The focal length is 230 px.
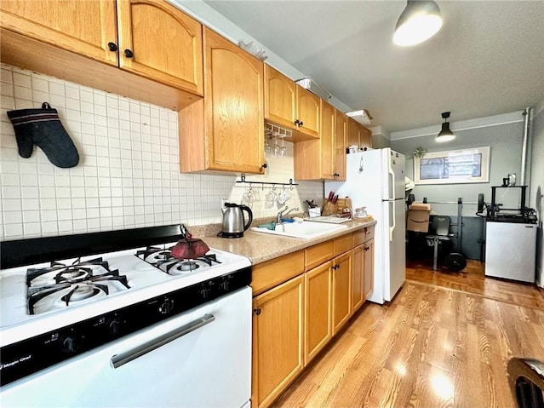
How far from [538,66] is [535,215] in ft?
5.88

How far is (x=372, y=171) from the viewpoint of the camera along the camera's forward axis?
2.31m

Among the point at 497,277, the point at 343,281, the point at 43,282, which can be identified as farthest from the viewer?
the point at 497,277

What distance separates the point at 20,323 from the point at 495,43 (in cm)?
312

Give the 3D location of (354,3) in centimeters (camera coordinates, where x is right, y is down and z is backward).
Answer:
(53, -128, -147)

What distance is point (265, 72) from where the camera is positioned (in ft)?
4.99

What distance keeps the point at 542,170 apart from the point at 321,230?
9.96ft

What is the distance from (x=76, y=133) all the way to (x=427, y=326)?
2760 millimetres

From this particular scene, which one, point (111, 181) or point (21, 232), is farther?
point (111, 181)

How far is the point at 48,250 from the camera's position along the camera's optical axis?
94 centimetres

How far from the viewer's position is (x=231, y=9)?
1554 mm

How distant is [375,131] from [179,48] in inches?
153

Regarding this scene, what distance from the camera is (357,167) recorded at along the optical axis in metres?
2.43

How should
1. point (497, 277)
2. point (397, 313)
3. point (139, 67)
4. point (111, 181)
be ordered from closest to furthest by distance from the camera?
1. point (139, 67)
2. point (111, 181)
3. point (397, 313)
4. point (497, 277)

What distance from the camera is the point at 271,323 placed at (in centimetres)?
115

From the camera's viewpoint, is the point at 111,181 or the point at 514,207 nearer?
the point at 111,181

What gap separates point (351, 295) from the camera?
190cm

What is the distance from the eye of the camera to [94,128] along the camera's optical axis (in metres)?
1.08

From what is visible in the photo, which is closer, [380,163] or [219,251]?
[219,251]

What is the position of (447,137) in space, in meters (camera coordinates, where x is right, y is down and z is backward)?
(2.58, -0.98, -3.38)

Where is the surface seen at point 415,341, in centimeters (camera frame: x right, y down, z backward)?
(111, 106, -178)

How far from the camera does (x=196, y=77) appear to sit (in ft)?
3.75

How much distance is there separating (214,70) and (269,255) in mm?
1011
